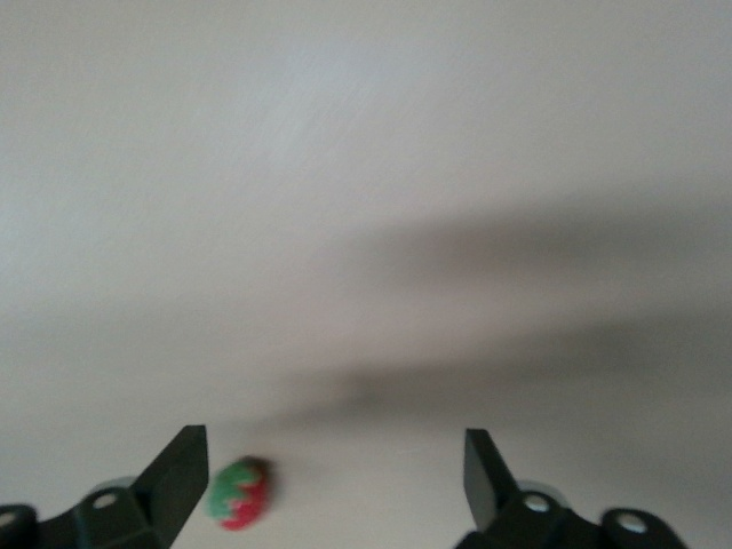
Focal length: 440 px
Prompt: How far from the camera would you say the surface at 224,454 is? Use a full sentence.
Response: Along the camera's viewing axis, the surface at 224,454 is 9.7in out.

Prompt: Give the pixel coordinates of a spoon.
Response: I can't spot any spoon.

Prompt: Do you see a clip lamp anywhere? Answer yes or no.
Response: No

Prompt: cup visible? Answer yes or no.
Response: No

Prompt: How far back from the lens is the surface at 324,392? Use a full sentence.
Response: In camera coordinates, the surface at 324,392 has a depth of 9.0in.

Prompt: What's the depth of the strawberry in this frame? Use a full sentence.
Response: The strawberry is at a depth of 9.1in.

